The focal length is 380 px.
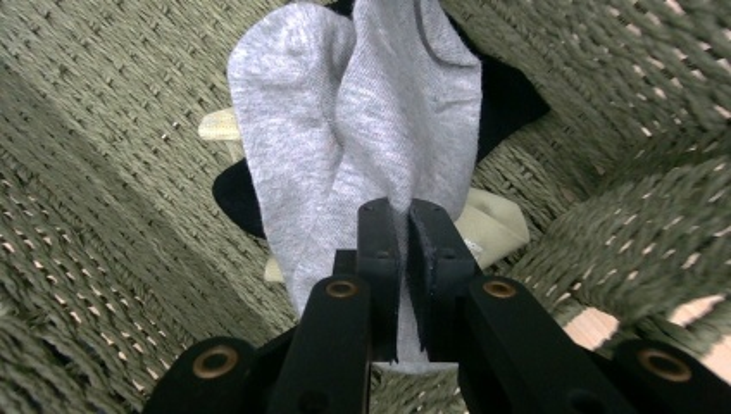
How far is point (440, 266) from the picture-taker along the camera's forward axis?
0.255 feet

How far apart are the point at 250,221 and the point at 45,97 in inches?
6.33

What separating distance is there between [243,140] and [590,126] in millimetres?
170

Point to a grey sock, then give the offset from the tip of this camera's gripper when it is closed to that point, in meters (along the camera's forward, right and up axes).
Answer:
(345, 121), offset (0.006, -0.015, 0.033)

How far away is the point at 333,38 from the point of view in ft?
0.430

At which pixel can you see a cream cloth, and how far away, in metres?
(492, 221), 0.182 metres

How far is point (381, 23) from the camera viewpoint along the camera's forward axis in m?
0.125

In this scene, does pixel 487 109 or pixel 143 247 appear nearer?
pixel 487 109

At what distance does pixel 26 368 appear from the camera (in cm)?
14.1

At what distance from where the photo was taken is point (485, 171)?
0.197m

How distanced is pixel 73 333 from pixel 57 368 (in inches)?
0.77

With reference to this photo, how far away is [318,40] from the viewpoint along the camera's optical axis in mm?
132

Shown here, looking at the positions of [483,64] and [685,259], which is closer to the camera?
[685,259]

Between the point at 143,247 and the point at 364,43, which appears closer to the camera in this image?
the point at 364,43

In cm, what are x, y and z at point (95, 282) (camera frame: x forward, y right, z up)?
(19.8, -14.3, -4.0)

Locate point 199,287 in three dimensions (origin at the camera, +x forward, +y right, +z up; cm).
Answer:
(21.5, -9.5, -4.6)

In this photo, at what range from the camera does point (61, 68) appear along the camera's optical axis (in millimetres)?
215

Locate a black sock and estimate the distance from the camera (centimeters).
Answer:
(507, 95), 18.3 centimeters

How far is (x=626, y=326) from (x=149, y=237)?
22.8 cm

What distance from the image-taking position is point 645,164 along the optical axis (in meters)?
0.164
